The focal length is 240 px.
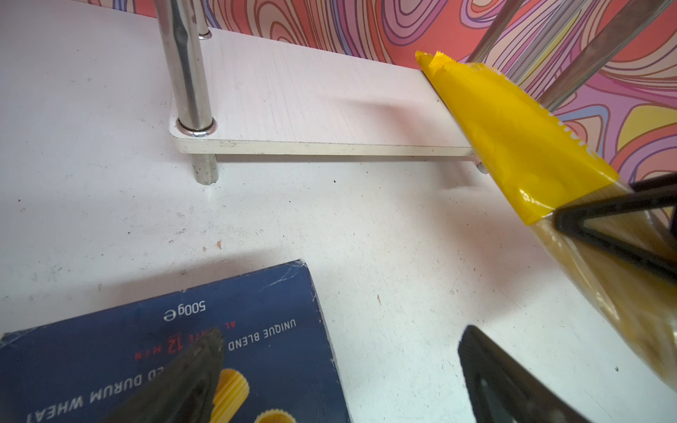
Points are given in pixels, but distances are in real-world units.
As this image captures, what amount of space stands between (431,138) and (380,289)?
199 mm

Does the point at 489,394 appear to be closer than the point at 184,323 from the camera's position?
Yes

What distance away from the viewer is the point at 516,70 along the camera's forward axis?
74.5cm

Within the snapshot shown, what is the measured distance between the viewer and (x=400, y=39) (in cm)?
58.2

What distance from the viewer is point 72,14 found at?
0.335m

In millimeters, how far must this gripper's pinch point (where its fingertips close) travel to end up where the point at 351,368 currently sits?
130

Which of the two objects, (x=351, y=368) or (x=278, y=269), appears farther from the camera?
(x=351, y=368)

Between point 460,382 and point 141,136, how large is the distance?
1.325ft

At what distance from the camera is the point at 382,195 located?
32.5 cm

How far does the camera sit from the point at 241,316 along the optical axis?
0.131m

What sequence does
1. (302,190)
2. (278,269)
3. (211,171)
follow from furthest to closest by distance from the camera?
(302,190) > (211,171) > (278,269)

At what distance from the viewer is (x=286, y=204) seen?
269 millimetres

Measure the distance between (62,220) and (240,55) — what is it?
0.231 meters

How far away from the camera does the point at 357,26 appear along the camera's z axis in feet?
1.741

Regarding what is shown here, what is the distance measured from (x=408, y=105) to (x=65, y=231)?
1.298 feet

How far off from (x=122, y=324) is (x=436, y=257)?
0.941ft

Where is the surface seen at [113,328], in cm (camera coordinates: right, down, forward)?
(-10.9, 5.4, 11.3)

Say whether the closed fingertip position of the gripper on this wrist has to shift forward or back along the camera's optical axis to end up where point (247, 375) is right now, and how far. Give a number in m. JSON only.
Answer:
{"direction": "forward", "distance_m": 0.025}

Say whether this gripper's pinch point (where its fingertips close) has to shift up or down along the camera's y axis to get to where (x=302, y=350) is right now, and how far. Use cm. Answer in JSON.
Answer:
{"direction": "down", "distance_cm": 2.4}

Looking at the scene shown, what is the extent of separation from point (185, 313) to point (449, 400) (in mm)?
224

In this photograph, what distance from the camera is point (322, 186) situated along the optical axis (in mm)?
300

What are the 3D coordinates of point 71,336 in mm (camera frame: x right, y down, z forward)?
(-122, 55, 107)

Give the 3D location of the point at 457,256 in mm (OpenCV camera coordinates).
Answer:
(150, 60, 305)

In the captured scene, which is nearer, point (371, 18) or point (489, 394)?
point (489, 394)

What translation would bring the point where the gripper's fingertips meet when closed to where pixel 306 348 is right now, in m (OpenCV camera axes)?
(-0.019, 0.023, 0.039)

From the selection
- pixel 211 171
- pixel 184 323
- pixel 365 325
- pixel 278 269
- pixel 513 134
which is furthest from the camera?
pixel 211 171

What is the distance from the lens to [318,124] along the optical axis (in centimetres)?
26.1
